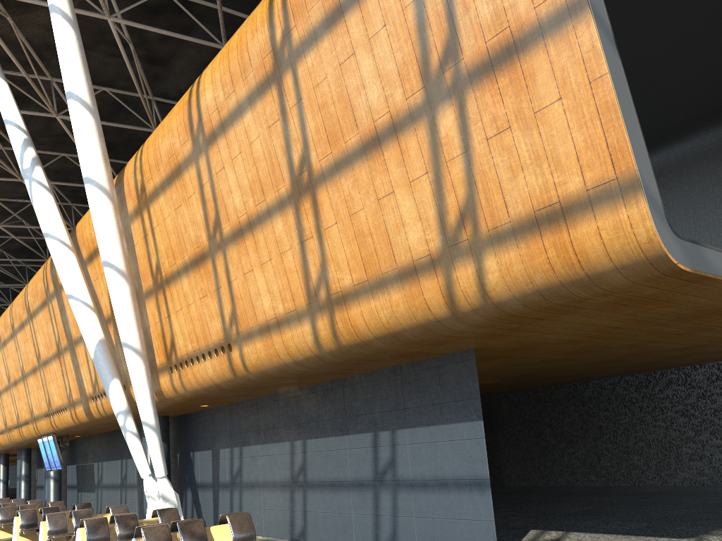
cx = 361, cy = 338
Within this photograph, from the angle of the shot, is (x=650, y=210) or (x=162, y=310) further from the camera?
(x=162, y=310)

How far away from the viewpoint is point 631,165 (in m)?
5.25

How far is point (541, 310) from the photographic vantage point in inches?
264

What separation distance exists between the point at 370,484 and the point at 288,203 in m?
5.00

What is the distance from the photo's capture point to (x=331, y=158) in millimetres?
8029

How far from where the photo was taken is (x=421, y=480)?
9.82m

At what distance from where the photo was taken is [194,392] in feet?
41.9

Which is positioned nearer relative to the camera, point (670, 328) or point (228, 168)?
point (670, 328)

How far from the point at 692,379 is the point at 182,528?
549 inches

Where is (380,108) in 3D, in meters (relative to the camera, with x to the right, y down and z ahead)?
(0.23, -2.67, 7.23)

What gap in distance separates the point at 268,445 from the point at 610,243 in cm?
960

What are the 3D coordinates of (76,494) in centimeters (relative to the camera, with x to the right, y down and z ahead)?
(-1156, 635, 2525)

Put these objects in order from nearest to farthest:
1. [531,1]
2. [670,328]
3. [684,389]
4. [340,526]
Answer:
[531,1], [670,328], [340,526], [684,389]

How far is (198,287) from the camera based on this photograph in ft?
37.5

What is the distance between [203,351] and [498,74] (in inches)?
306

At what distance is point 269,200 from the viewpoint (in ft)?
30.3

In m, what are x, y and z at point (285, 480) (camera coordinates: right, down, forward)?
(-1.58, 2.98, 12.94)

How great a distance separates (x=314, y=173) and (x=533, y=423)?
14826 millimetres

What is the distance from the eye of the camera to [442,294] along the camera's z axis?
711 cm

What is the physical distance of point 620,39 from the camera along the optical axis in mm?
11036

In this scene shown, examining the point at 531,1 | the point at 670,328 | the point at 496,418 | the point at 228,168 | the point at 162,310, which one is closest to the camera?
the point at 531,1

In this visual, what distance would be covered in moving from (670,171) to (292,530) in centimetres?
1288

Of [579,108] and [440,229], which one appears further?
[440,229]
